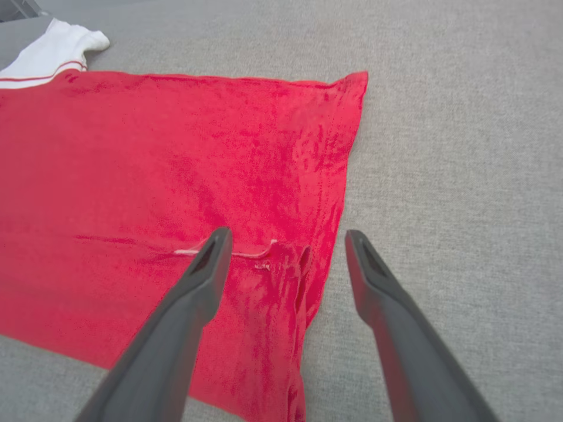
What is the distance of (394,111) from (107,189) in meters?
0.228

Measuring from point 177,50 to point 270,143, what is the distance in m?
0.164

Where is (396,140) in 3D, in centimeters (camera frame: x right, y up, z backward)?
(8.1, 4.9, -20.5)

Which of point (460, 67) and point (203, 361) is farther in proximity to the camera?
point (460, 67)

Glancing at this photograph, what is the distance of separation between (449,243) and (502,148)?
0.267ft

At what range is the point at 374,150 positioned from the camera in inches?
8.03

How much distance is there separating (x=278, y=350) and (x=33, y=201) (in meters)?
0.232

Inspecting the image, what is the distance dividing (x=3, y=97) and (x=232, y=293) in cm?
33.8

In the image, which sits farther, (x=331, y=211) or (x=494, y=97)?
(x=494, y=97)

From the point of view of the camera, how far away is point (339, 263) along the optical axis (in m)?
0.177

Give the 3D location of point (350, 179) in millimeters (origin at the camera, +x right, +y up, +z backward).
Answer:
(47, 21, -197)

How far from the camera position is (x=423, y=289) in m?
0.166

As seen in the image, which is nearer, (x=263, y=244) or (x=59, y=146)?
(x=263, y=244)

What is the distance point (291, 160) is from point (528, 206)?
150mm

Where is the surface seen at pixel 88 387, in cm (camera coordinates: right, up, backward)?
(-12.3, -11.3, -17.7)

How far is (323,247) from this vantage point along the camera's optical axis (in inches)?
7.06

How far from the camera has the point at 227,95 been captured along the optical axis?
241mm

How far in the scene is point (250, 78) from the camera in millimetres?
244

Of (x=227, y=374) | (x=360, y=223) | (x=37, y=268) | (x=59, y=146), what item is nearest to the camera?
(x=227, y=374)

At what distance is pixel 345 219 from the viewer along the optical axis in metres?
0.187

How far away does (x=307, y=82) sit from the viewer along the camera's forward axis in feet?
0.761

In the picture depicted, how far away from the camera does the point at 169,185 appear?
213mm

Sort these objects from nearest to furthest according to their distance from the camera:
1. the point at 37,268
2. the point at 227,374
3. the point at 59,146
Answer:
the point at 227,374, the point at 37,268, the point at 59,146
